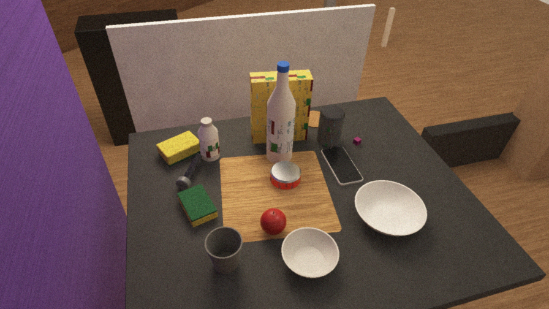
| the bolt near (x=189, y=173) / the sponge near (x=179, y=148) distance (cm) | 9.8 |
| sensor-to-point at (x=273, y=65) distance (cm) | 136.6 |
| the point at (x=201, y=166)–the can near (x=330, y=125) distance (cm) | 39.1 |
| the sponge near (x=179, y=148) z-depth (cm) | 103.6 |
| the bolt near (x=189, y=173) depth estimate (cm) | 98.0 |
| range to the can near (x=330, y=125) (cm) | 105.7 |
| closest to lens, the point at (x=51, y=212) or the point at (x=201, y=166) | point at (x=51, y=212) |
